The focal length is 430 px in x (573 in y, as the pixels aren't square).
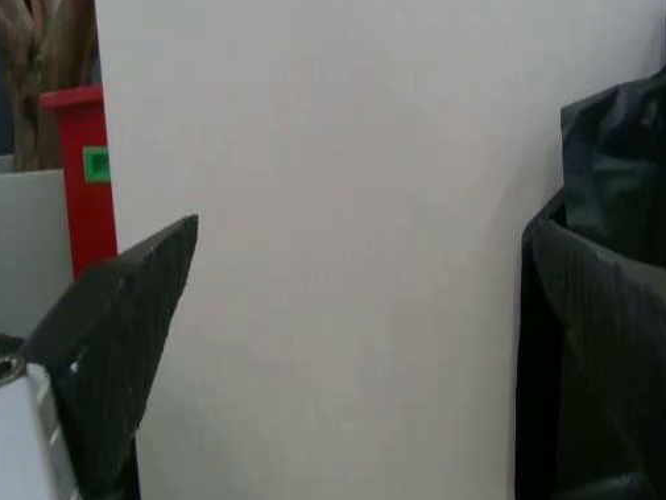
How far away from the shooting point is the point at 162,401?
0.526m

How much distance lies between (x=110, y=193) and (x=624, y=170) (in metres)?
0.652

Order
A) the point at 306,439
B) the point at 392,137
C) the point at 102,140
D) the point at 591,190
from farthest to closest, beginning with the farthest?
the point at 102,140, the point at 306,439, the point at 392,137, the point at 591,190

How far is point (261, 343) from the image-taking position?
1.645ft

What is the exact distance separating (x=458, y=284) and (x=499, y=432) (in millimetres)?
138

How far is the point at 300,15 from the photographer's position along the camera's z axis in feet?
1.439

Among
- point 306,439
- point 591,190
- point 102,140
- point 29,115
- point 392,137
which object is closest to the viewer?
point 591,190

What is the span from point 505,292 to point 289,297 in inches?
9.34

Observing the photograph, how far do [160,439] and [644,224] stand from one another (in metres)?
0.562

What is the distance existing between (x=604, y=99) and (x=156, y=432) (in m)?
0.562

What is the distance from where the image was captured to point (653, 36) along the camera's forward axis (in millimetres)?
410

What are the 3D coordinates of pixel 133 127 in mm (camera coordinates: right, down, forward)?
(-225, -104, 475)

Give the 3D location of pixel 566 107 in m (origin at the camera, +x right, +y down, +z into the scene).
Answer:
(0.220, -0.101, 0.400)

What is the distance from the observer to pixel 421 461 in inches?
19.84

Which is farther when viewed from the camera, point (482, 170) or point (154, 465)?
point (154, 465)

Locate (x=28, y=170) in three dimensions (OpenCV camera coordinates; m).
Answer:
(-0.597, -0.116, 0.822)

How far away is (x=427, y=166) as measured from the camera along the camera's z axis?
17.75 inches

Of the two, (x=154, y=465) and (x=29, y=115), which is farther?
(x=29, y=115)

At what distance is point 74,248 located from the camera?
654 millimetres

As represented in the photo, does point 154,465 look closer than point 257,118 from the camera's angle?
No

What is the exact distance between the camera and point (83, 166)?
64.0 cm

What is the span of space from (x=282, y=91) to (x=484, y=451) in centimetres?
37.8

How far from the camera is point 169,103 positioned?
0.467 m
